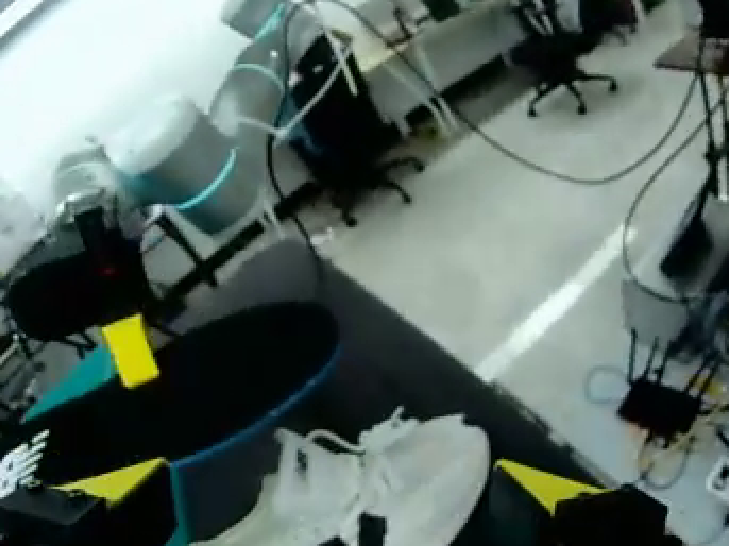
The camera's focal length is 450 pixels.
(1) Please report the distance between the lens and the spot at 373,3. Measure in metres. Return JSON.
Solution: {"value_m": 3.030}
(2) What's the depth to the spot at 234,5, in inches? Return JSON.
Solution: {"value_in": 23.5}
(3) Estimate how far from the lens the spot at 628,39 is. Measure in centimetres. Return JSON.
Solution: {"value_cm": 316.4}
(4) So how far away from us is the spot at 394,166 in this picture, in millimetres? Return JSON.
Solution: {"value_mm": 2921}
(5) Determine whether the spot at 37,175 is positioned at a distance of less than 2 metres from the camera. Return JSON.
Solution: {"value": false}
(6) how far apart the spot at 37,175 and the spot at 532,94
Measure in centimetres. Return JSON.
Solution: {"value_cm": 368.4}
